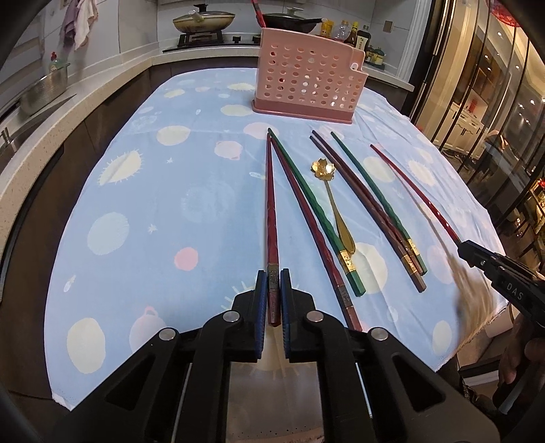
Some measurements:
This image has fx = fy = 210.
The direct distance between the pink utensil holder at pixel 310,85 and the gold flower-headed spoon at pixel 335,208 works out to 21.5cm.
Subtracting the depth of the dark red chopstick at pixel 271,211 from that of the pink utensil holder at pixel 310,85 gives 9.3cm.
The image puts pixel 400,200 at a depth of 22.5cm.
